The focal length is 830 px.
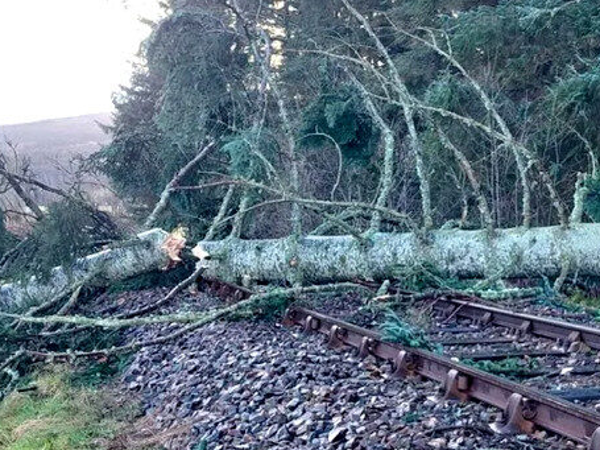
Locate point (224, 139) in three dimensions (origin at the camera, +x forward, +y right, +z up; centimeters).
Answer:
(1290, -113, 131)

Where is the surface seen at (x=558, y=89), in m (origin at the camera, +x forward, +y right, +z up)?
(12.62, 4.00, 2.11)

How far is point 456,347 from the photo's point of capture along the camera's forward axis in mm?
7110

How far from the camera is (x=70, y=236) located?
10237mm

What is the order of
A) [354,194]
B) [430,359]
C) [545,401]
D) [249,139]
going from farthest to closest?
[354,194] > [249,139] > [430,359] > [545,401]

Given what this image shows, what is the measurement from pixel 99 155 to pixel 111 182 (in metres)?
0.82

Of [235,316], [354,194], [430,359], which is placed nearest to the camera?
[430,359]

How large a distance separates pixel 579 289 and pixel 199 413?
24.6 feet

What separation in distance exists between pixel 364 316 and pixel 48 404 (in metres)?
3.16

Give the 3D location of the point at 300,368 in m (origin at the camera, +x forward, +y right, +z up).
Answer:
(6.35, 0.00, -1.09)

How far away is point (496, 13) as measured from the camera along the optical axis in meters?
14.0

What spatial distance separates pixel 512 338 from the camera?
7.25 metres

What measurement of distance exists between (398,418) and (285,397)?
44.4 inches

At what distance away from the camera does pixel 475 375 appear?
5.13 meters

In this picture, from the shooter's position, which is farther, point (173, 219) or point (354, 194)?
point (354, 194)

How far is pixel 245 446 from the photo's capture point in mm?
4945

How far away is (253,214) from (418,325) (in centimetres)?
497

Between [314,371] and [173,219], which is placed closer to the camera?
[314,371]

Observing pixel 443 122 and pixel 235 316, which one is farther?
pixel 443 122

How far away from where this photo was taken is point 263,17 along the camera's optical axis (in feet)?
47.6

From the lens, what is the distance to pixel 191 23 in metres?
12.5

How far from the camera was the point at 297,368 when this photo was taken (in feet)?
20.8

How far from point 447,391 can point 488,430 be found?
74cm
